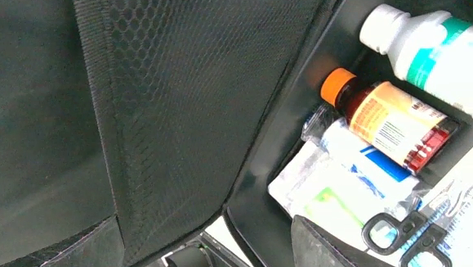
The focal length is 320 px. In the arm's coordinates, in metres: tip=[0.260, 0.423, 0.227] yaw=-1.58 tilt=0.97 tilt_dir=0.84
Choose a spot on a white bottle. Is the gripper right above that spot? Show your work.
White bottle: pixel (429, 47)
Spot straight below the gripper: (371, 162)
Offset right in the picture ≈ 0.032 m
Offset up in the picture ≈ 0.082 m
Picture right, in the arm's axes = (cos(yaw), sin(yaw)) = (cos(-1.58), sin(-1.58)) = (-0.009, -1.000)
Picture up, in the arm's axes = (-sin(yaw), cos(yaw)) = (1.000, -0.009)
Move = offset right × picture right + offset up × picture up = 0.032 × (-0.009, -1.000) + 0.082 × (1.000, -0.009) = (0.082, -0.033) m
Target = tip + move = (0.260, 0.423) + (0.082, -0.033) = (0.342, 0.390) m
Length of the move = √(0.082² + (-0.033)²) = 0.088 m
Lined up (within 0.02 m)? 0.088 ≥ 0.02, so no
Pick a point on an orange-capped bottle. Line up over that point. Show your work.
Orange-capped bottle: pixel (403, 127)
Spot straight below the gripper: (371, 162)
Offset right in the picture ≈ 0.025 m
Offset up in the picture ≈ 0.031 m
Picture right, in the arm's axes = (cos(yaw), sin(yaw)) = (cos(-1.58), sin(-1.58)) = (-0.009, -1.000)
Picture up, in the arm's axes = (-sin(yaw), cos(yaw)) = (1.000, -0.009)
Move = offset right × picture right + offset up × picture up = 0.025 × (-0.009, -1.000) + 0.031 × (1.000, -0.009) = (0.031, -0.025) m
Target = tip + move = (0.260, 0.423) + (0.031, -0.025) = (0.291, 0.398) m
Length of the move = √(0.031² + (-0.025)²) = 0.040 m
Lined up before moving (within 0.02 m)? 0.040 ≥ 0.02, so no
